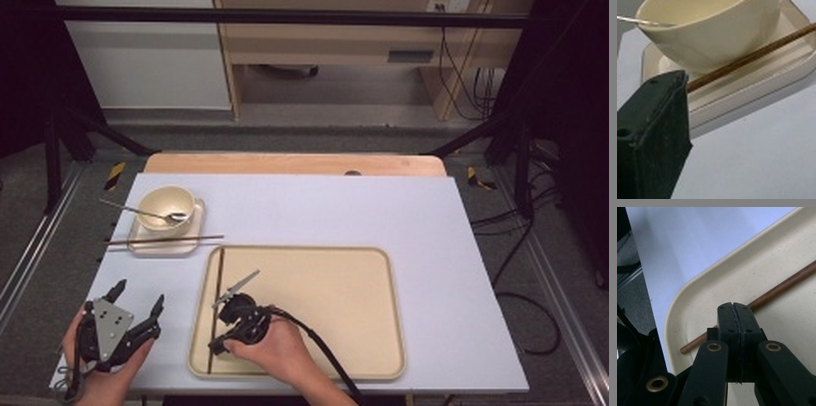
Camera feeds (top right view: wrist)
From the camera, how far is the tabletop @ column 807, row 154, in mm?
It's roughly 208 millimetres from the lens.
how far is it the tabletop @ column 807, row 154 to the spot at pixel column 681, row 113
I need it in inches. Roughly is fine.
Around 5 inches, point to point.
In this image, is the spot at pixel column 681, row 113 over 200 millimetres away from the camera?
No.
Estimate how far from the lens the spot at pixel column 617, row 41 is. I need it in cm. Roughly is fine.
155 centimetres from the camera.
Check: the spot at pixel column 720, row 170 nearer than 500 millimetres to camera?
Yes.
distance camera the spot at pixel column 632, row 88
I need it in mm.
Roughly 354 millimetres from the viewpoint.
